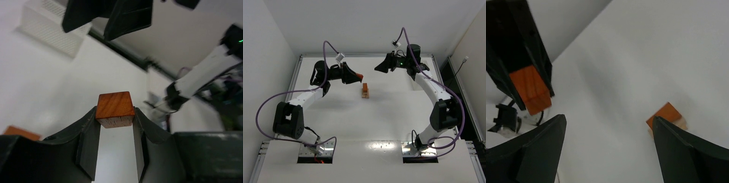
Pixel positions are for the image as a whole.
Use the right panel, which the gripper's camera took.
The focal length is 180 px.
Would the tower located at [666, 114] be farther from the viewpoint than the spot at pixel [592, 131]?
No

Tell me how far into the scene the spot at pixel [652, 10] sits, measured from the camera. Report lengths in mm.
About 570 millimeters

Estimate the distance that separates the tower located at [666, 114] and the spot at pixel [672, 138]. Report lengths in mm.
About 255 millimeters

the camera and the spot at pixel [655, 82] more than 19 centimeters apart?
Yes

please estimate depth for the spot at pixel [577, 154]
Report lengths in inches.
About 20.6 inches

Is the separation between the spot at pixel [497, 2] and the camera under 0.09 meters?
No

